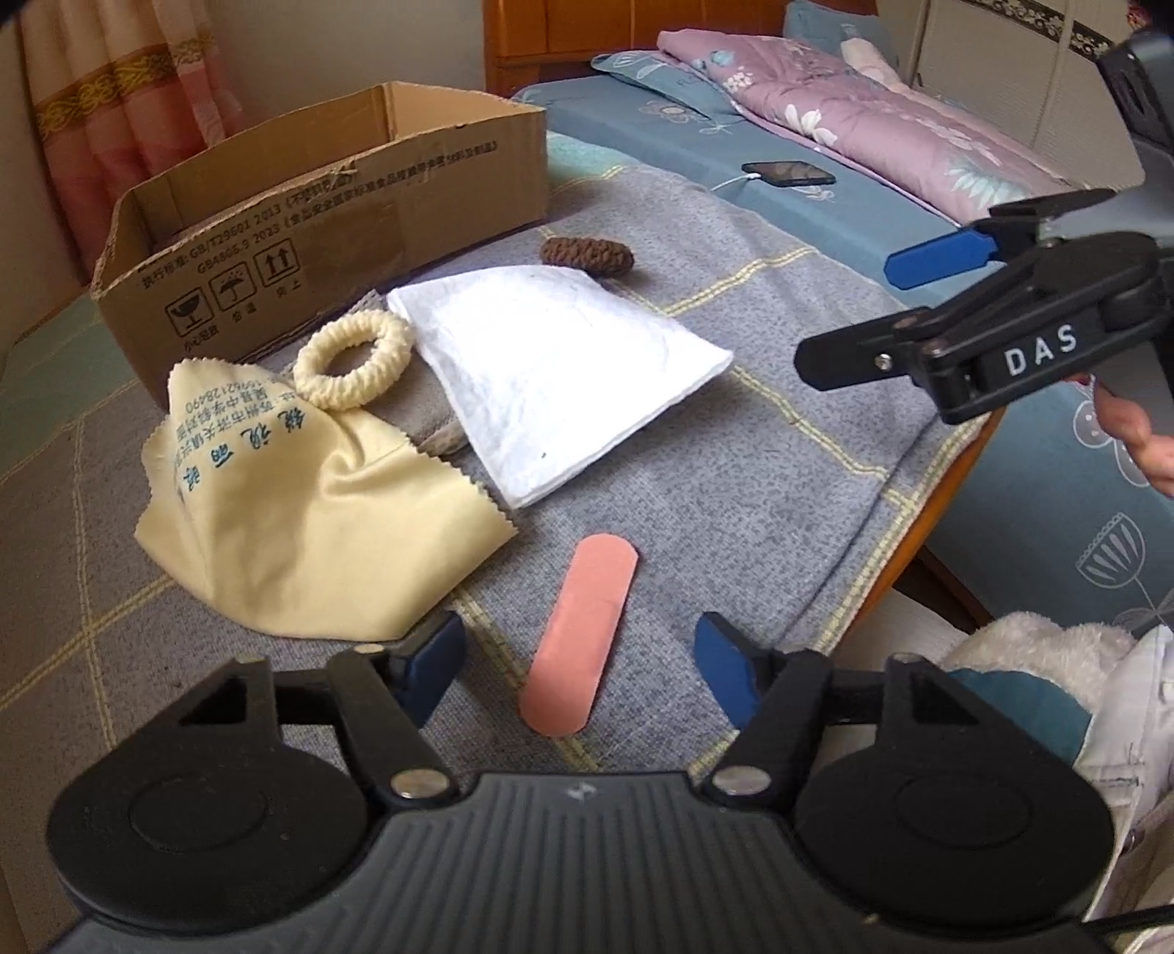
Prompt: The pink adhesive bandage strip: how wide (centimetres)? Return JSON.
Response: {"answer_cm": 2.0}

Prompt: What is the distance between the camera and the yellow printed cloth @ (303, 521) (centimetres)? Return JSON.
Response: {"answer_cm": 17.1}

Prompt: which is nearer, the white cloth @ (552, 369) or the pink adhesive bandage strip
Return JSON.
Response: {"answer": "pink adhesive bandage strip"}

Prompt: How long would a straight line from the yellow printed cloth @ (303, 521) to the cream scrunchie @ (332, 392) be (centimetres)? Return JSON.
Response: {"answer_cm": 4.6}

